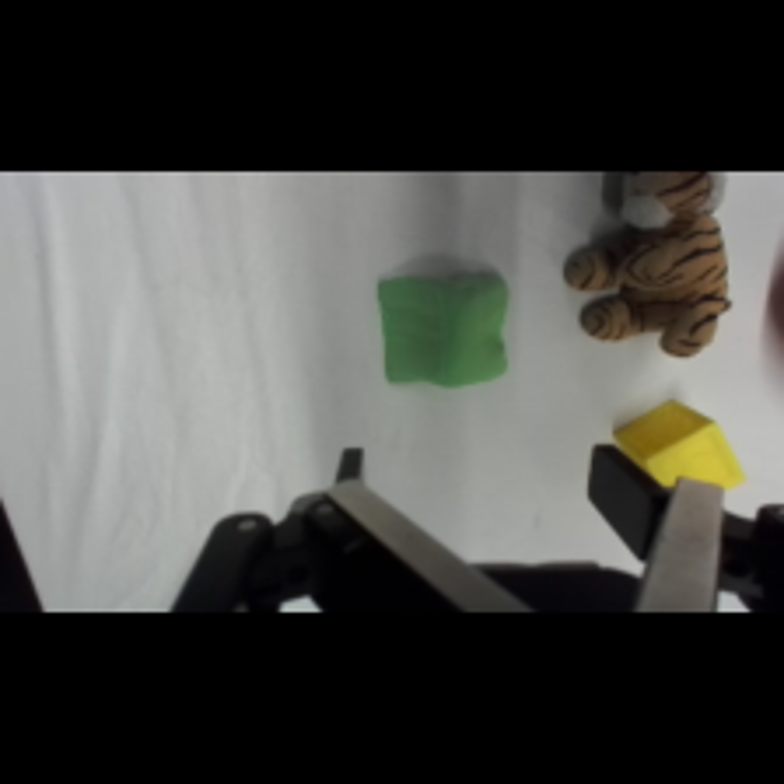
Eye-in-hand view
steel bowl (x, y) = No steel bowl in view
